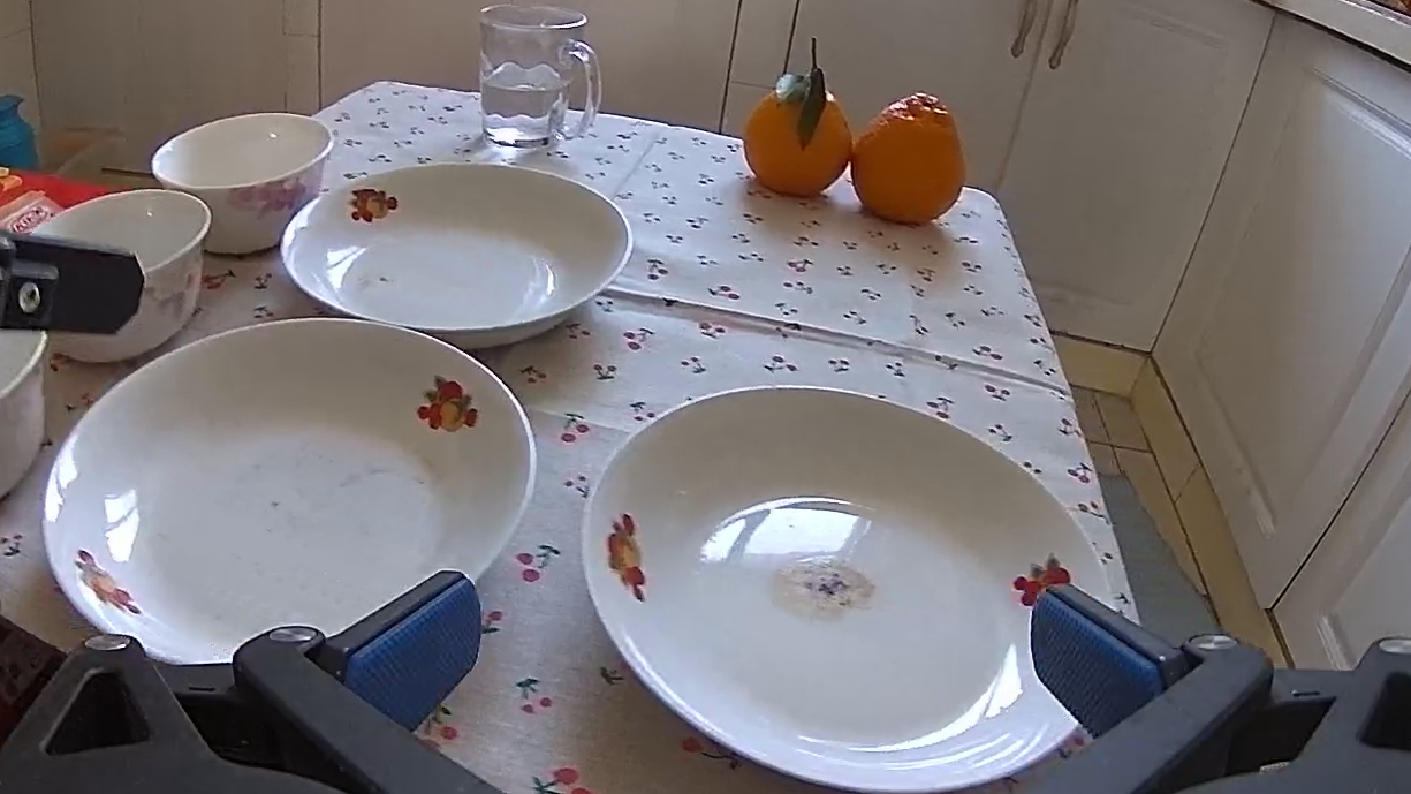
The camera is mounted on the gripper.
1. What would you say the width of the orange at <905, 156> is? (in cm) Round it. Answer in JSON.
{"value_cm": 8}
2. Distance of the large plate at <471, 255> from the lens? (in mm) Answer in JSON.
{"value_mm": 455}
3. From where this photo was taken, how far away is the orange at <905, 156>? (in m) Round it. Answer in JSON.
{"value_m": 0.57}
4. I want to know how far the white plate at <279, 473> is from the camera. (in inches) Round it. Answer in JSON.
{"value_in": 11}
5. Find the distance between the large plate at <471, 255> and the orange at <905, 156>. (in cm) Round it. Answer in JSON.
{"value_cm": 30}
